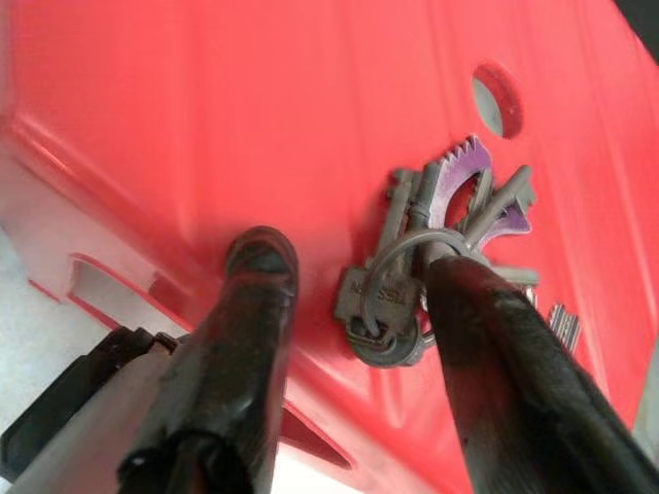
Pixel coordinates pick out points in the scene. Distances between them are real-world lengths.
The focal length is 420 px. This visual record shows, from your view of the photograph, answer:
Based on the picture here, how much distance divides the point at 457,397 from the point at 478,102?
118 millimetres

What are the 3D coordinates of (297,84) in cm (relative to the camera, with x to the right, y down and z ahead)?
(-0.8, -4.3, 11.6)

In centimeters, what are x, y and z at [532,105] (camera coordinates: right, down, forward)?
(8.7, -5.6, 17.2)

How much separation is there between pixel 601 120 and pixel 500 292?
0.176 meters

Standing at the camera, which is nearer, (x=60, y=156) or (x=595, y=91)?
(x=60, y=156)

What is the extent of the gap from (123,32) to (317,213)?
63 millimetres

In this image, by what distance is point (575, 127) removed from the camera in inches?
7.33

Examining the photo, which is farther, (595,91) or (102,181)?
(595,91)

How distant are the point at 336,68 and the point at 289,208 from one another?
0.153 ft

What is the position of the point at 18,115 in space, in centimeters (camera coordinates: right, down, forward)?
(-6.2, -2.5, 8.5)

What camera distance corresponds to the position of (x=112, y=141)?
0.303 ft

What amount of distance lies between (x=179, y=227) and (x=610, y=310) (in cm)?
17.4

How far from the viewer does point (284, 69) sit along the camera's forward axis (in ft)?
0.378

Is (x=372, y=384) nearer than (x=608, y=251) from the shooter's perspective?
Yes

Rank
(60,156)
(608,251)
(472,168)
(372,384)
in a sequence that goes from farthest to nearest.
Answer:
(608,251), (472,168), (372,384), (60,156)

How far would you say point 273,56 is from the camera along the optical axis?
114 mm

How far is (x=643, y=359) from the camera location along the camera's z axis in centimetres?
17.9

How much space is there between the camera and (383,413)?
112 millimetres

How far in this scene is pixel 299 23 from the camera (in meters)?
0.120

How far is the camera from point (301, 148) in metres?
0.114

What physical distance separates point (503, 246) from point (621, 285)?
7.8cm

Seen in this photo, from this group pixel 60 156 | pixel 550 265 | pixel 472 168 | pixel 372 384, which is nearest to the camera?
pixel 60 156

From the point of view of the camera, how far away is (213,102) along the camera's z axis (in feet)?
0.343
